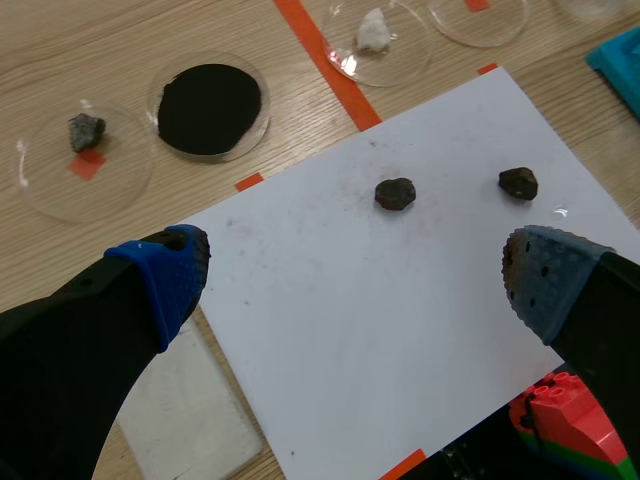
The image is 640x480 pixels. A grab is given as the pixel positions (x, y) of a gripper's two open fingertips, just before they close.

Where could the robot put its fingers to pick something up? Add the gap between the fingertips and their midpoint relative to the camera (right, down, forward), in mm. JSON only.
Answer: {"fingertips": [[66, 132], [117, 145]], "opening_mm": 38, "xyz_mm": [-164, -77, 276]}

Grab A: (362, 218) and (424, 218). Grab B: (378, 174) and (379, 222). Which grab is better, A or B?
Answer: B

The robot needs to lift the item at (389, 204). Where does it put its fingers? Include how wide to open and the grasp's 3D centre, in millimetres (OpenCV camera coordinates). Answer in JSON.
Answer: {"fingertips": [[384, 173], [402, 224]], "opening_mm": 41, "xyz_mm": [50, -35, 279]}

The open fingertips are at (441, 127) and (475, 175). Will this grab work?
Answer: No

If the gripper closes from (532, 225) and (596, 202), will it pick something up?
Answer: No

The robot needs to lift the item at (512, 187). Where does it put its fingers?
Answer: [[486, 205], [542, 166]]

